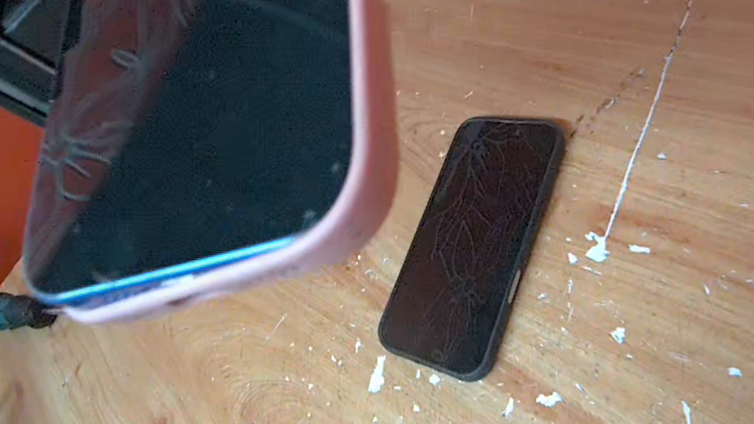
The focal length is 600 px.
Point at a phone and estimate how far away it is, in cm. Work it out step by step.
Pixel: (452, 295)
Edges: (429, 366), (512, 118)
Size in pixels = sqrt((512 - 429)^2 + (366 - 118)^2) = 262 px
Physical size: about 15.1 cm
Depth = focal length * physical size / size in pixels = 600 * 15.1 / 262 = 34.6 cm
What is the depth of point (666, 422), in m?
0.261
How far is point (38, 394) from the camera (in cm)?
51.6
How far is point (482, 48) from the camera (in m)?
0.443
